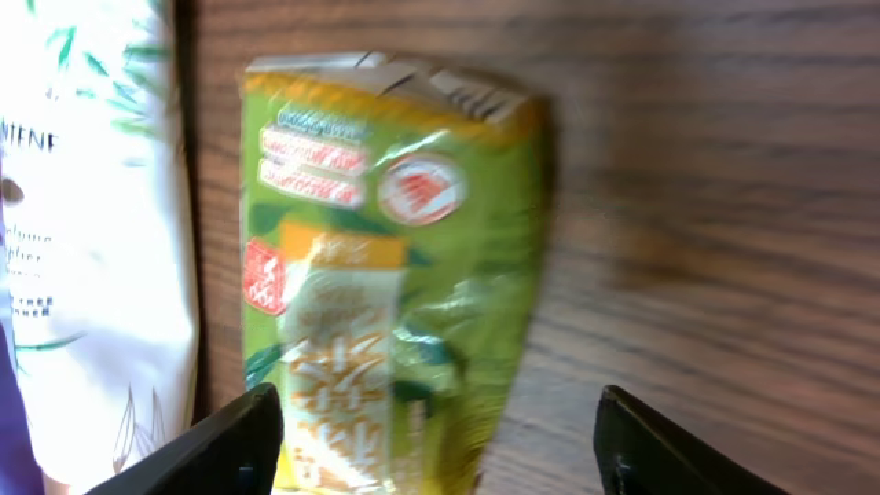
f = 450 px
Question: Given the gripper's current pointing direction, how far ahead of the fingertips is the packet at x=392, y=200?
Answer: In the pointing direction, the distance still to close between the jaws and the packet at x=392, y=200 is 9 millimetres.

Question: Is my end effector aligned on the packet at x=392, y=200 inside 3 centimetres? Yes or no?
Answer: no

